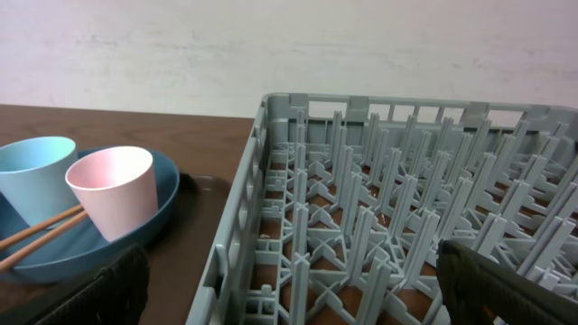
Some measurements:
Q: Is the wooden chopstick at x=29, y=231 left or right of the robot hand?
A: left
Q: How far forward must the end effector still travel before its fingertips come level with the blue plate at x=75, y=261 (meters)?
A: 0.109 meters
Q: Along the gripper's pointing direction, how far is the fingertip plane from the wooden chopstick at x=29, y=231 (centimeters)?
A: 14.1 centimeters
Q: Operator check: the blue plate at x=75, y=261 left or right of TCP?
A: left
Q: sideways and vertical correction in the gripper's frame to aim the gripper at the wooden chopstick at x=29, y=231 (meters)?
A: 0.236 meters left, 0.098 meters down
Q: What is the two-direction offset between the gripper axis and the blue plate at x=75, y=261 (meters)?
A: 0.173 meters left, 0.102 meters down
